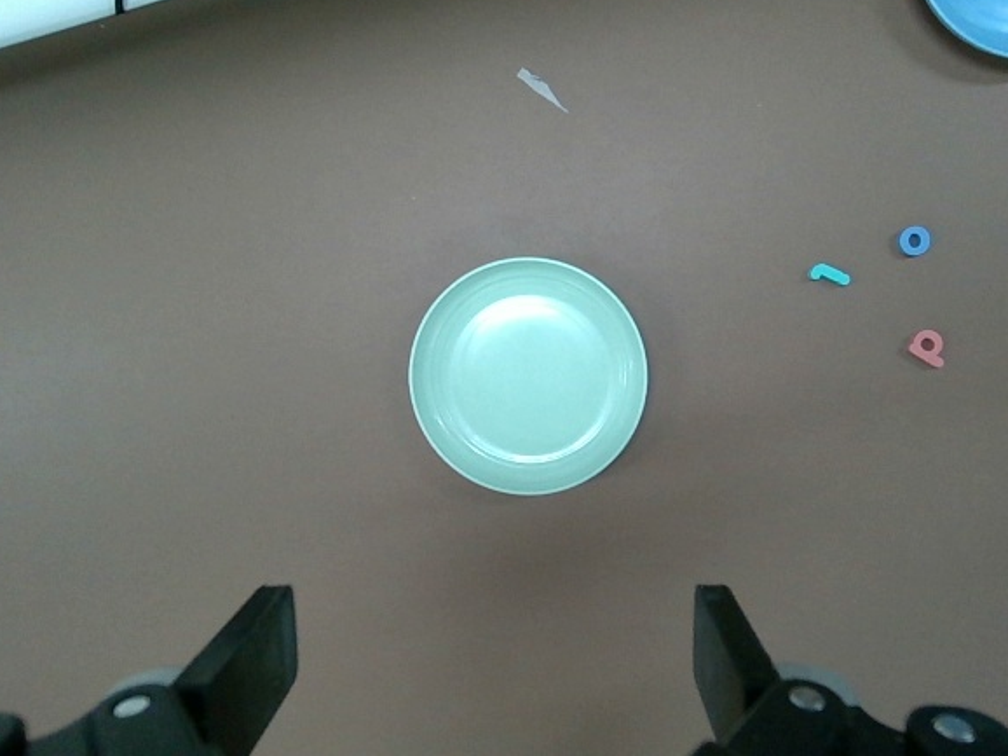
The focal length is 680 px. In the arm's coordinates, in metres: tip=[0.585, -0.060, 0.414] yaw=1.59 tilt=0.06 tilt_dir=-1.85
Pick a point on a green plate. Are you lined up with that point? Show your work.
Green plate: pixel (527, 358)
Going straight down, the gripper lands at: (554, 383)
Offset right in the picture ≈ -0.023 m
Offset up in the picture ≈ 0.020 m
Picture right, in the arm's axes = (cos(yaw), sin(yaw)) = (cos(1.59), sin(1.59)) = (-0.019, 1.000)
Picture up, in the arm's axes = (-sin(yaw), cos(yaw)) = (-1.000, -0.019)
Move = offset right × picture right + offset up × picture up = -0.023 × (-0.019, 1.000) + 0.020 × (-1.000, -0.019) = (-0.020, -0.023) m
New position = tip + move = (0.585, -0.060) + (-0.020, -0.023) = (0.565, -0.083) m
Length of the move = √((-0.020)² + (-0.023)²) = 0.030 m
Lined up (within 0.02 m)? 0.030 ≥ 0.02, so no
